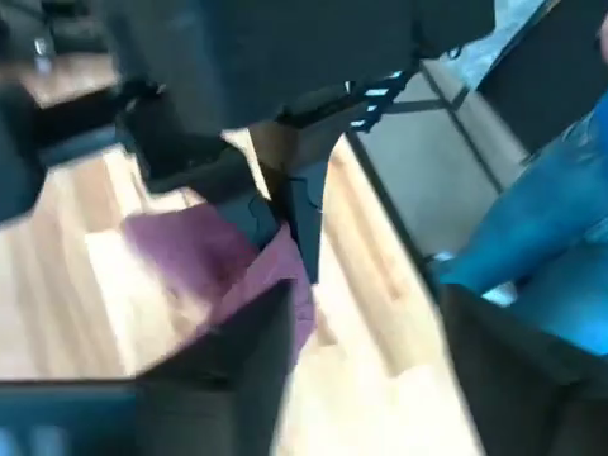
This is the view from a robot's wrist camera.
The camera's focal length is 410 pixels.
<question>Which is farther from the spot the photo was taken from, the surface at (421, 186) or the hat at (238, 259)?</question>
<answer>The surface at (421, 186) is further away.</answer>
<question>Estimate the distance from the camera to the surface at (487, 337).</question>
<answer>That's 7.8 centimeters.</answer>
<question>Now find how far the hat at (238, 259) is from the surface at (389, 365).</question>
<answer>Best guess: 29.8 centimeters.</answer>
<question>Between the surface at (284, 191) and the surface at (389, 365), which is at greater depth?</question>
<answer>The more distant is the surface at (389, 365).</answer>
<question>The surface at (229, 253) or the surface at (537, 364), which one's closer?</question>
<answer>I'd say the surface at (537, 364).</answer>
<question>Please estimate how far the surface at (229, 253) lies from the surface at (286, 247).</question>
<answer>It comes to 2.8 centimeters.</answer>
